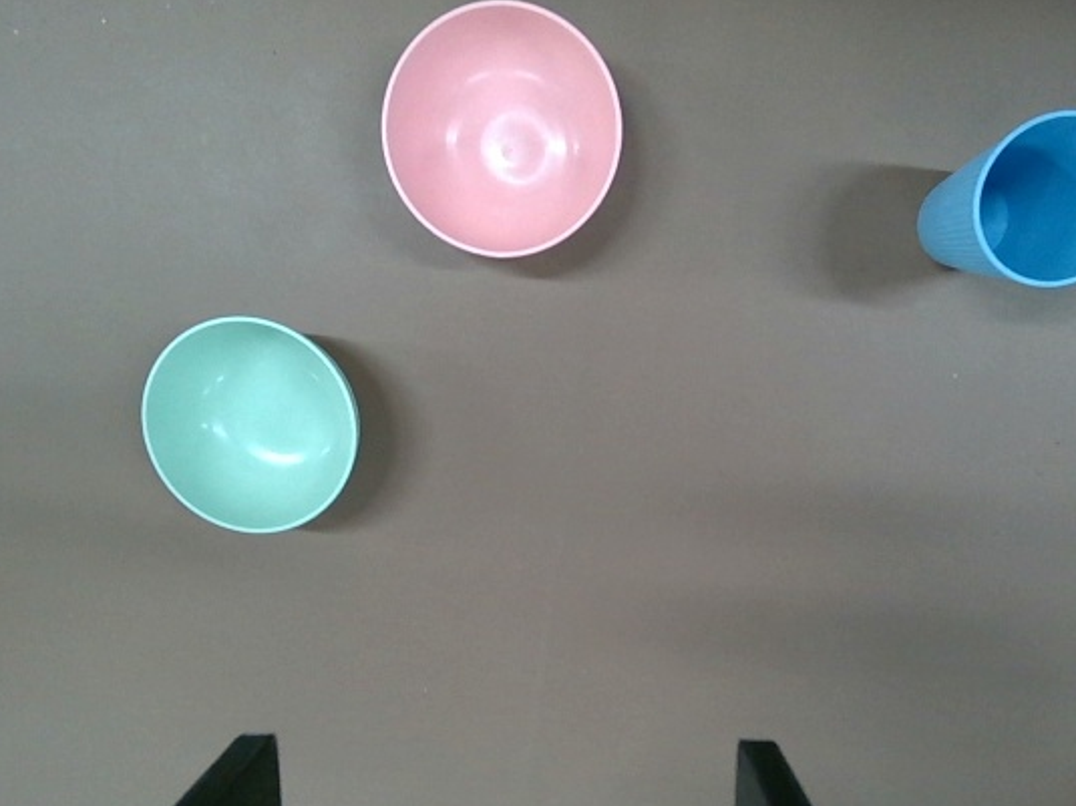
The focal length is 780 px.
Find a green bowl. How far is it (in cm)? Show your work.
Position in the image: (250, 419)
Opposite edges: (143, 425), (356, 425)
Apparent size = 356 − 143 = 213 px
Physical size ≈ 13.0 cm
Depth = focal length × physical size / apparent size = 780 × 13.0 / 213 = 47.6 cm
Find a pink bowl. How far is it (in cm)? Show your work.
Position in the image: (501, 107)
Opposite edges: (383, 128), (620, 128)
Apparent size = 620 − 383 = 237 px
Physical size ≈ 13.4 cm
Depth = focal length × physical size / apparent size = 780 × 13.4 / 237 = 44.1 cm
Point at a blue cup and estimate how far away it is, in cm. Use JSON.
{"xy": [1040, 210], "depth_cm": 44.5}
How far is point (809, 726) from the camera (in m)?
0.561
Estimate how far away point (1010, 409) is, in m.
0.506
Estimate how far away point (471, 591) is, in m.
0.550
